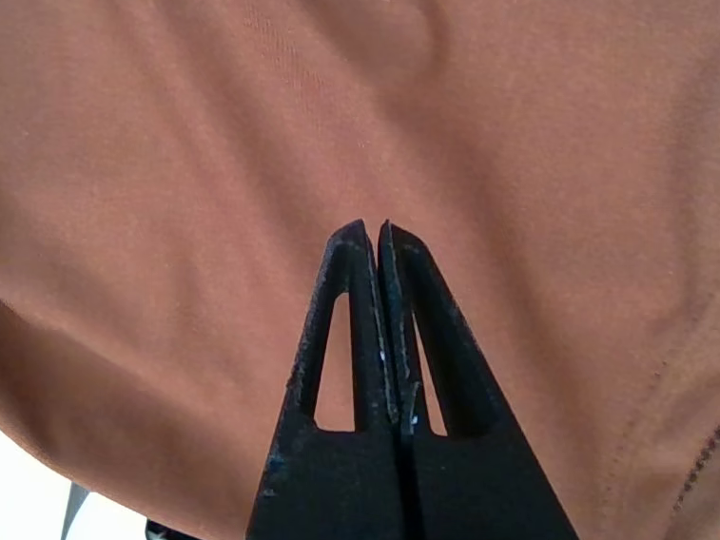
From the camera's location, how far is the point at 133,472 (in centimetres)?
23.0

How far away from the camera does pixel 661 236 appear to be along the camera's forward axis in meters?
0.174

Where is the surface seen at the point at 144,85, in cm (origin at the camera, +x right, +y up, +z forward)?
(-7.2, 6.1, 19.6)

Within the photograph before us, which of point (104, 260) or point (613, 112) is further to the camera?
point (104, 260)

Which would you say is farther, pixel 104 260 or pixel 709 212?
pixel 104 260

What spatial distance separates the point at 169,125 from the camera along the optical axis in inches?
7.78

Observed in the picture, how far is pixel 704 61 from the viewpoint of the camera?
15.7 cm

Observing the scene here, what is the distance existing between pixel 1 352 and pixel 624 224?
224 millimetres

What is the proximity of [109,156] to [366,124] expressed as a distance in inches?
3.49

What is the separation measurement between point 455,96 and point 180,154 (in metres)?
0.091

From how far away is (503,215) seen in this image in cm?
18.3

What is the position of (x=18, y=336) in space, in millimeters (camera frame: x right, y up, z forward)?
(-132, -26, 229)

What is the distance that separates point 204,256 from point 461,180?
88 millimetres

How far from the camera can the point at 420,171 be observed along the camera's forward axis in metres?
0.184

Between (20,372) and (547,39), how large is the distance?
219mm

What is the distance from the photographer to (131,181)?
0.202m

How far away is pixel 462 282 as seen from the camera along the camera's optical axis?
0.618 ft

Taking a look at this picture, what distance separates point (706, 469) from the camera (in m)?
0.195

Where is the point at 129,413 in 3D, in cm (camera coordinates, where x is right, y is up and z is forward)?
(-8.9, -5.5, 23.1)

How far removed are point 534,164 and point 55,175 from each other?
0.159 metres

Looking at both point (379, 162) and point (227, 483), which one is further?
point (227, 483)
